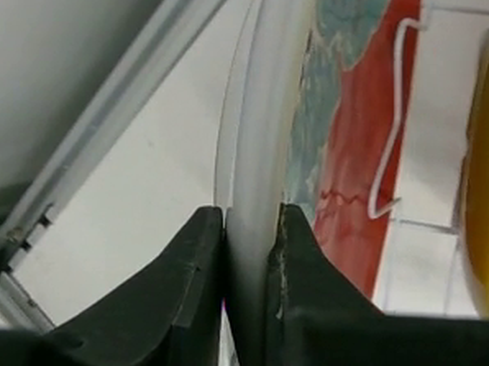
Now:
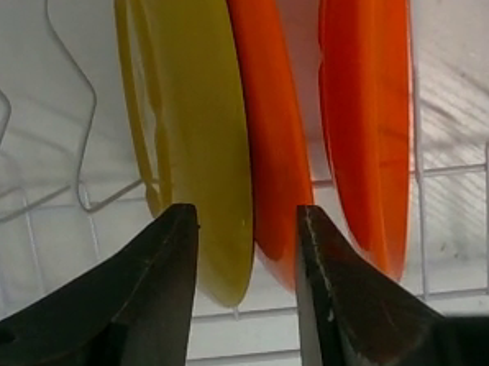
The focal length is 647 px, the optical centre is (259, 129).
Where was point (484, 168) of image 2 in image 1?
out of view
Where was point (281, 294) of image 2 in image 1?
out of view
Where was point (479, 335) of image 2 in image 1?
on the gripper
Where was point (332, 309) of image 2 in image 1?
on the gripper
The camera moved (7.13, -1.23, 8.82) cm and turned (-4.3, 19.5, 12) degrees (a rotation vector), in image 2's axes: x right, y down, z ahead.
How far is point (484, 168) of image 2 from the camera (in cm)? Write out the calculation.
In image 1: out of view, so can't triangulate
Depth ~ 30.5 cm
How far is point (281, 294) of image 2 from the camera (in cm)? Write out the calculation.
In image 1: out of view, so can't triangulate
Depth ~ 31.7 cm
